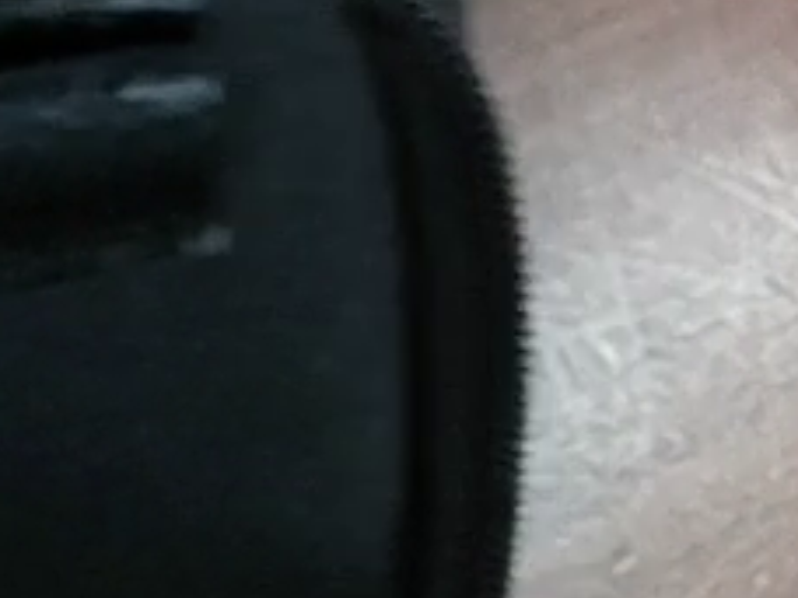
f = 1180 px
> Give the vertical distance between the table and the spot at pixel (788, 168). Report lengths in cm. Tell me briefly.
Its height is 0.0 cm.
